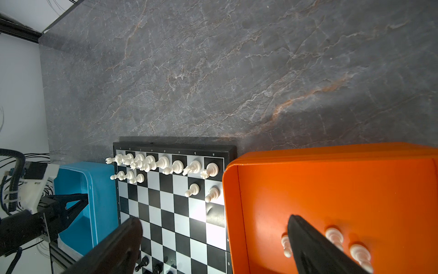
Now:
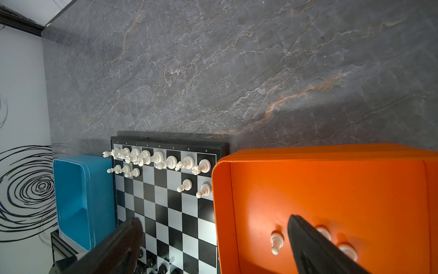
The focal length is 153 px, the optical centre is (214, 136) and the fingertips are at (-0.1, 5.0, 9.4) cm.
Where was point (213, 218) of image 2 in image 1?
[222, 222]
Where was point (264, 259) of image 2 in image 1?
[275, 262]
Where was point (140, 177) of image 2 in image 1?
[144, 183]
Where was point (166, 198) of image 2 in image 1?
[172, 204]
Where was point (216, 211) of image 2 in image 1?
[226, 215]
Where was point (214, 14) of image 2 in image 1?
[218, 19]
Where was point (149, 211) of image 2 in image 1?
[154, 218]
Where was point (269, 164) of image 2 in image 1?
[278, 166]
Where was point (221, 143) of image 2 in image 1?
[229, 147]
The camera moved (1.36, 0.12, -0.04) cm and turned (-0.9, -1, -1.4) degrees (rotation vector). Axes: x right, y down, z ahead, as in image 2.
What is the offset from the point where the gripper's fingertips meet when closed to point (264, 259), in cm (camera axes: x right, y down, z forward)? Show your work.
Same point in image 1: (275, 262)
Lens distortion: small
Corrected for the turn = (275, 262) rotated by (0.9, 1, 1.4) degrees = (274, 260)
Shift in x = 274 - 264 = 10 px
Pixels from centre = 274 - 214 = 60 px
Depth = (focal length × move right - pixels from centre × move ahead) / shift = (153 × 1.36 - 60 × (-0.04)) / 10 = (208.08 - (-2.4)) / 10 = 210.48 / 10 = 21.0 cm
Right of the camera ≈ 6.9 cm
Down from the camera ≈ 15.8 cm
From the fingertips = (right, down, depth) - fingertips = (6.9, 15.8, 21.0) - (-0.1, 5.0, 9.4) = (7.0, 10.8, 11.6) cm
Is that point where the fingertips would close? no
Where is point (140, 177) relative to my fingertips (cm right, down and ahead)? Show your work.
Same point in image 1: (144, 183)
Lens distortion: small
Corrected for the turn = (144, 183) rotated by (0.9, 1, 1.4) degrees = (146, 178)
Shift in x = 146 - 140 = 6 px, too small to triangulate
Depth ≈ 29.8 cm
Right of the camera ≈ -14.4 cm
Down from the camera ≈ 7.6 cm
From the fingertips = (right, down, depth) - fingertips = (-14.4, 7.6, 29.8) - (-0.1, 5.0, 9.4) = (-14.3, 2.6, 20.4) cm
Is that point where the fingertips would close? no
